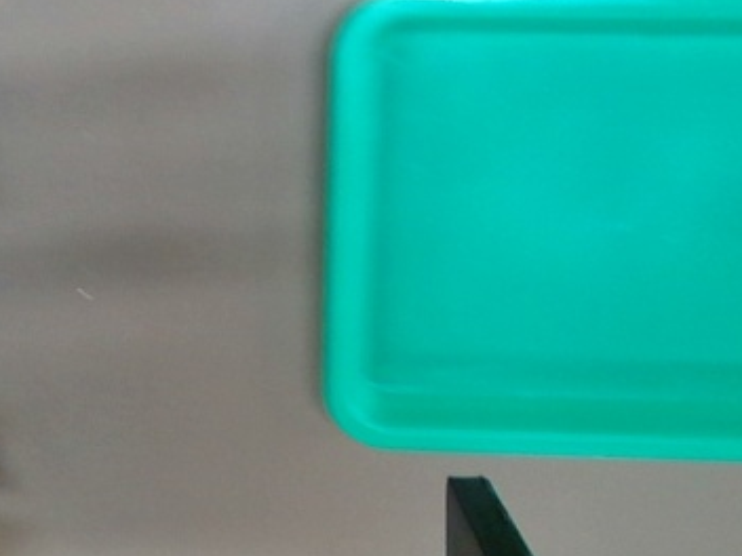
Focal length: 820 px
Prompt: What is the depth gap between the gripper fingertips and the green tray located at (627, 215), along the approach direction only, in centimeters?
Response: About 30.0 centimeters

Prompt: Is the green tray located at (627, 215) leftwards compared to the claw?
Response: No

